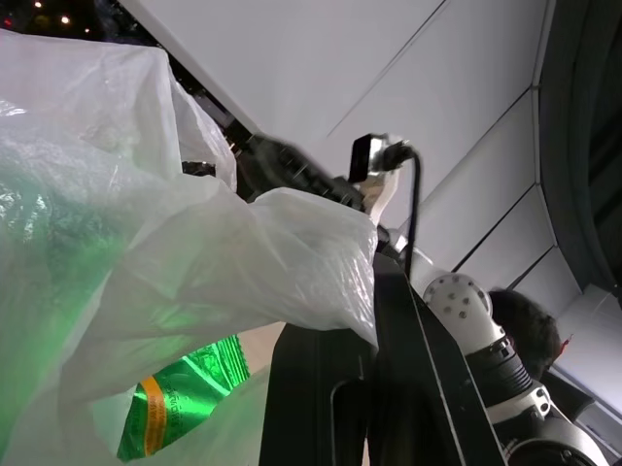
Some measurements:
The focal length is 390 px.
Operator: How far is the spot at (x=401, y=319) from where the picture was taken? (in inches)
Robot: It's roughly 2.5 in from the lens.
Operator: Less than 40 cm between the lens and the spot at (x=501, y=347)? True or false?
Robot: true
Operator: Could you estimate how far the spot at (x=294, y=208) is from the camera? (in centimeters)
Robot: It's roughly 7.4 cm from the lens.
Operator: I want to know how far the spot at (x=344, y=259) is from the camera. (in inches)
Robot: Maybe 2.6 in.
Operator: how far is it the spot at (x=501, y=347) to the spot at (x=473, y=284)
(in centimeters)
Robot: ~4.8 cm
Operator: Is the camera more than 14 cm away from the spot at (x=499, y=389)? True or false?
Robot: true
